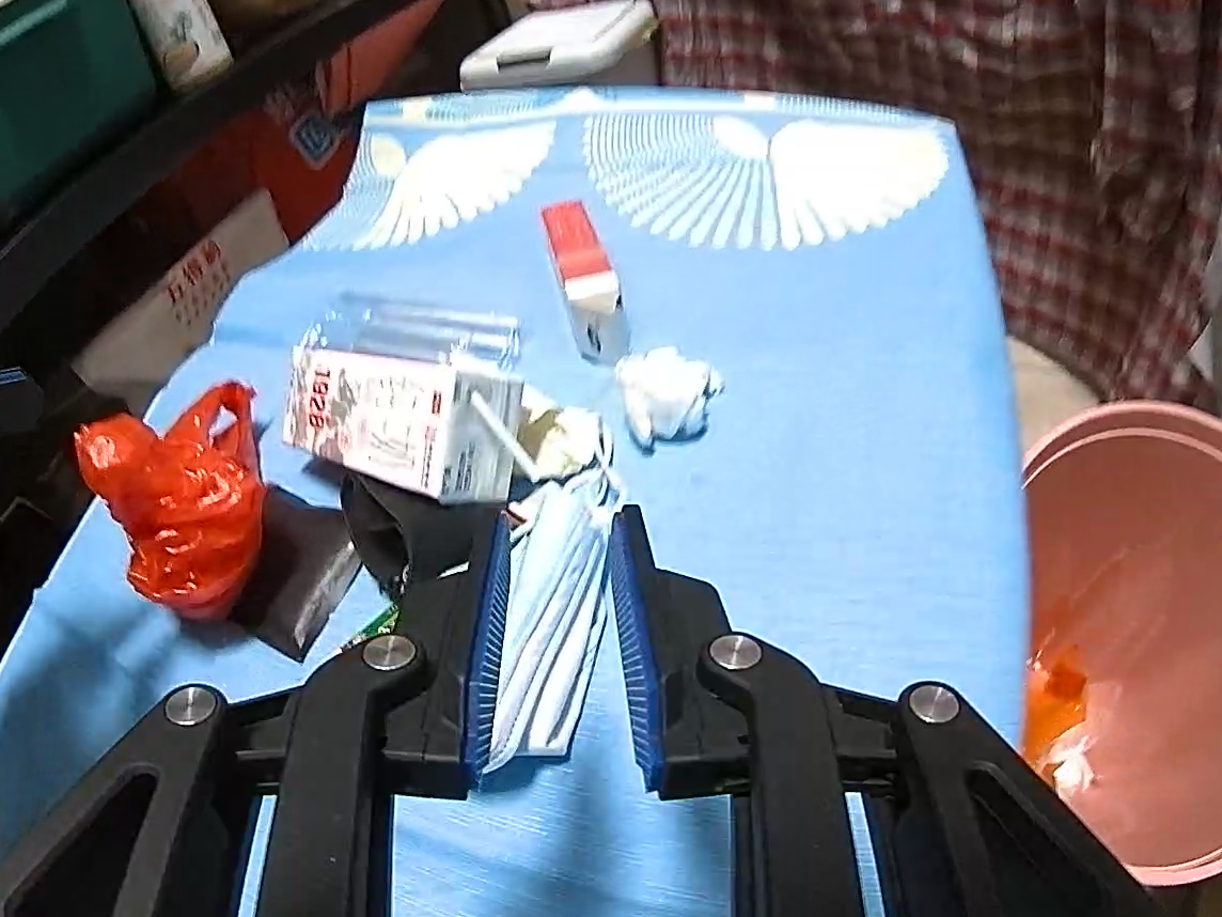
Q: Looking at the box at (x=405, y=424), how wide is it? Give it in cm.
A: Best guess: 4.8 cm.
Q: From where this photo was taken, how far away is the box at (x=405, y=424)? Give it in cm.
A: Approximately 24.1 cm.
